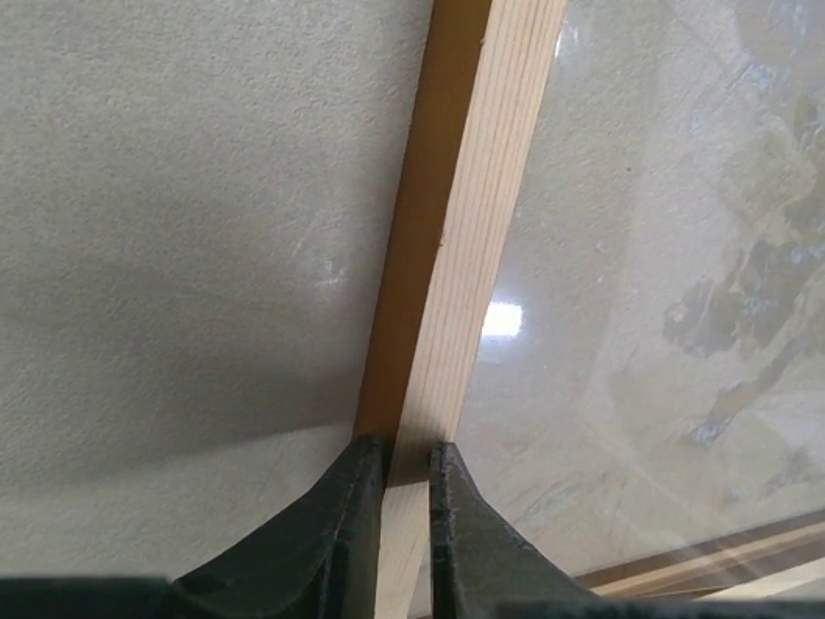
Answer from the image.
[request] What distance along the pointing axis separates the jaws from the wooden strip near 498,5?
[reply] About 1.4 inches, forward only.
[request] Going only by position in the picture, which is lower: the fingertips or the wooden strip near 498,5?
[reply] In the picture, the fingertips appear lower than the wooden strip near 498,5.
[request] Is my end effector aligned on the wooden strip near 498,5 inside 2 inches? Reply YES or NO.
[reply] NO.
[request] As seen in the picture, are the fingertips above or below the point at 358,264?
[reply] In the picture, the fingertips are below the point at 358,264.
